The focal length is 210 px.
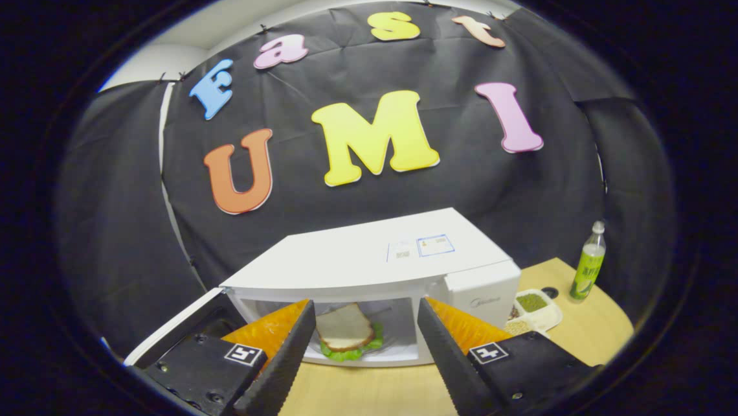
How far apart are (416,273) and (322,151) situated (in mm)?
534

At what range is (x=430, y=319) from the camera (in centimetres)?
11.1

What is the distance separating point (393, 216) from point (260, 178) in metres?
0.478

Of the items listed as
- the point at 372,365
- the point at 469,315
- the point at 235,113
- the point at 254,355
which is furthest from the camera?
the point at 235,113

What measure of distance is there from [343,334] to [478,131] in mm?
718

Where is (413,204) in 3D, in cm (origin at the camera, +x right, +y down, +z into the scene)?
(13.5, -1.3, 61.9)

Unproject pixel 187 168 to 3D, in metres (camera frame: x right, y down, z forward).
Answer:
(-0.839, -0.232, 0.668)

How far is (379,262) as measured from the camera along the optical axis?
0.883 feet

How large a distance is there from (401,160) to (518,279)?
51.2 cm

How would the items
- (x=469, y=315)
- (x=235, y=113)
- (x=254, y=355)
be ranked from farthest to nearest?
(x=235, y=113) → (x=469, y=315) → (x=254, y=355)

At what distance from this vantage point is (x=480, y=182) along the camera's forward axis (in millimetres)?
569

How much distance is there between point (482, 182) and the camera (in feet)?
1.861

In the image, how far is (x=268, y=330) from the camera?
0.287ft

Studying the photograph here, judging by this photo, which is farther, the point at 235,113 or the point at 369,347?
the point at 235,113

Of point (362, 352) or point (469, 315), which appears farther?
point (362, 352)

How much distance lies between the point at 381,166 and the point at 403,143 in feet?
0.357

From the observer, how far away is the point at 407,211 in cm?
62.4

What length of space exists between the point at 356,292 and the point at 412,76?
2.420ft

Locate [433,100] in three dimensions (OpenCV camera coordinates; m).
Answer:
(0.214, -0.404, 0.570)

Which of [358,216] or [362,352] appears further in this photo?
[358,216]

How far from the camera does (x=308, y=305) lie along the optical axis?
12.8 centimetres

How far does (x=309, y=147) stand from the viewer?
62.1 cm

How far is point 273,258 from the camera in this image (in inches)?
14.36
